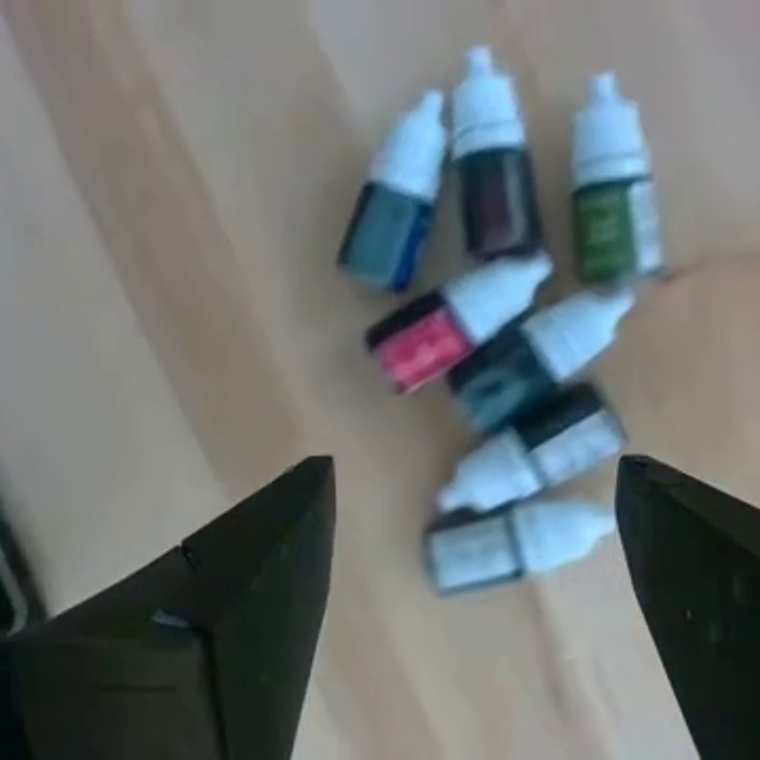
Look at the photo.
> The green squeeze bottle at (619, 250) is not as close as the white cap at (486, 115) to which side edge of the photo, right or left? Answer in JSON.
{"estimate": "left"}
> Seen from the camera, does reaching the green squeeze bottle at (619, 250) from its left put the hand between the white cap at (486, 115) and the green squeeze bottle at (619, 250)? Answer in JSON.
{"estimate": "yes"}
